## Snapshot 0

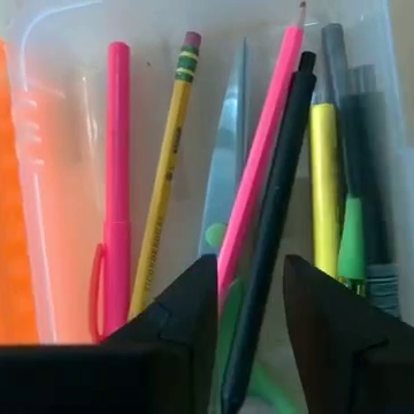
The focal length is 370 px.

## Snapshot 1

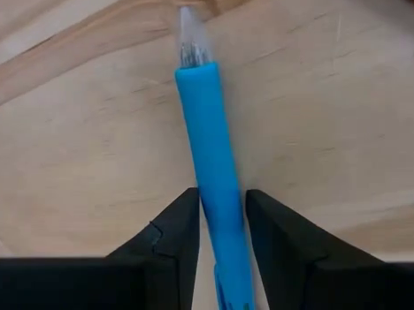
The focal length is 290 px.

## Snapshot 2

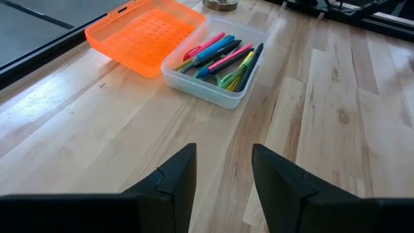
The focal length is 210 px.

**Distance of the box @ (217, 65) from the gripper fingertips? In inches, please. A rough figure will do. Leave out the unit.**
11

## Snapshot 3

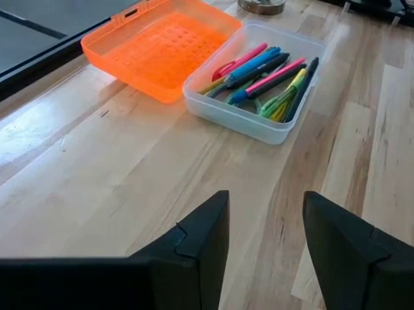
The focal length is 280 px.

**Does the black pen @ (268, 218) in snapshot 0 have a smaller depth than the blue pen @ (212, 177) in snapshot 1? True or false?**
false

